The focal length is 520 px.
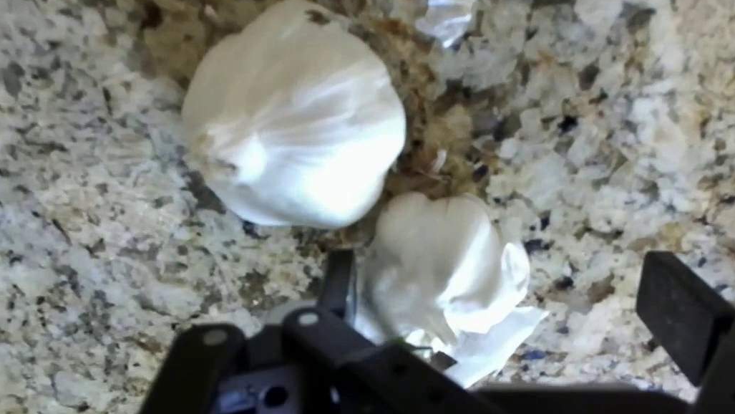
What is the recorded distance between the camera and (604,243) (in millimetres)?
177

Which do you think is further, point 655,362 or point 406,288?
point 655,362

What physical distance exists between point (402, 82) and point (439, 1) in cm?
2.5

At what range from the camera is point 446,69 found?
0.523ft

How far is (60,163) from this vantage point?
0.177m

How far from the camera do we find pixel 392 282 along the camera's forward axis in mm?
149

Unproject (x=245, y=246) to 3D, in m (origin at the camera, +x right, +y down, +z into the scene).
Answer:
(-0.042, 0.014, 0.185)

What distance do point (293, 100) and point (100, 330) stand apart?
131 mm

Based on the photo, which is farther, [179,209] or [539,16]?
[179,209]

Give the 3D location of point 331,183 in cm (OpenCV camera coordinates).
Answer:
(-0.9, -0.6, 13.9)

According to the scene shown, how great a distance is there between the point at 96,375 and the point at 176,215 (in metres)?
0.079

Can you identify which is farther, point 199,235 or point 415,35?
point 199,235

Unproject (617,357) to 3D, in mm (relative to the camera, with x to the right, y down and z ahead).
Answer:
(96, 58, 195)

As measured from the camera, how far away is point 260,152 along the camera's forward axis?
0.425 feet

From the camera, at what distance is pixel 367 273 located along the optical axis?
0.516ft

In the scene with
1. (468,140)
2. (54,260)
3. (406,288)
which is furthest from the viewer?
(54,260)

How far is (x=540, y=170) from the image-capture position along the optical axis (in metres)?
0.169

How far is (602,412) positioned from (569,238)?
98mm

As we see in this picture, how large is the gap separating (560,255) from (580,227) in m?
0.012

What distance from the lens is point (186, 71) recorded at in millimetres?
164

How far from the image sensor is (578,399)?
3.56 inches

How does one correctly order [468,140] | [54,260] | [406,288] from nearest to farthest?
[406,288] → [468,140] → [54,260]

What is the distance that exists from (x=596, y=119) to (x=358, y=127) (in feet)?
0.261
